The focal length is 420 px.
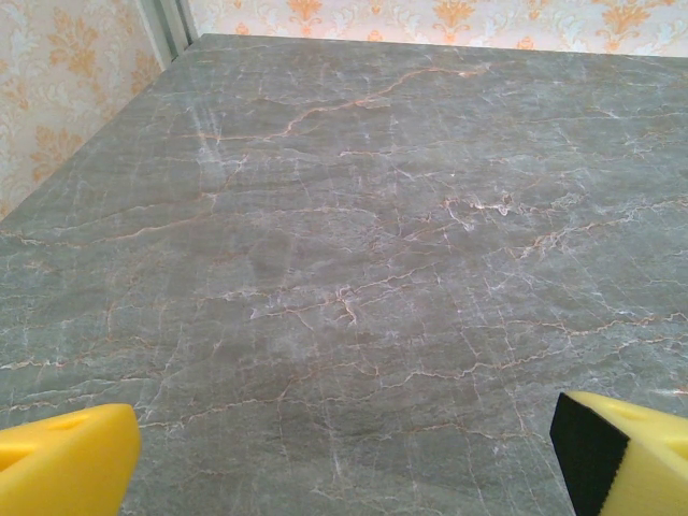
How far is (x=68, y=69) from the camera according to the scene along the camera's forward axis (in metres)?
0.352

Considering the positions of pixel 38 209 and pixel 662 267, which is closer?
pixel 662 267

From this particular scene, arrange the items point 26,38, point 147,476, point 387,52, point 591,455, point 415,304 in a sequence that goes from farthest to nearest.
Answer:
point 387,52 > point 26,38 > point 415,304 > point 147,476 > point 591,455

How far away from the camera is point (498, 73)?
34.7 cm

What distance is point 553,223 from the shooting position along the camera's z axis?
23.2 centimetres

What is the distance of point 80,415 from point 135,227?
18.5cm

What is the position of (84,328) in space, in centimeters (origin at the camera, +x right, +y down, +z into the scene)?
(-12.4, 3.4, 20.5)

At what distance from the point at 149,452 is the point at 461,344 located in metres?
0.136

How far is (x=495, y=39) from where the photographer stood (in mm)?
385

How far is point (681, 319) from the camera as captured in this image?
7.44 inches

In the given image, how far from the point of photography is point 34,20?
12.60 inches

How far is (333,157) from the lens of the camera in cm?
28.3

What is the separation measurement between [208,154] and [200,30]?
0.242 meters

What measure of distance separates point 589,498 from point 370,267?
150 mm

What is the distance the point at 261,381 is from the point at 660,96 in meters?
0.347

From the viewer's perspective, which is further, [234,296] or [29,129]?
[29,129]

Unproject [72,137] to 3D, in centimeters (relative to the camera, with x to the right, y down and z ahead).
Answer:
(-23.1, -10.6, 36.4)

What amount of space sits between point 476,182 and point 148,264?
19.7 cm

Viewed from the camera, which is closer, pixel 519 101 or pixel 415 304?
pixel 415 304

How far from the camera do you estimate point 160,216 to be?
25.4 cm

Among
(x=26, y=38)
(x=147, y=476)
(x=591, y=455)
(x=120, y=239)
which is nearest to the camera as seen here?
(x=591, y=455)

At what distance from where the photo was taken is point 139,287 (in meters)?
0.220

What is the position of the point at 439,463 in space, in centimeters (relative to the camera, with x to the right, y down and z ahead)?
(3.7, 7.6, 15.6)
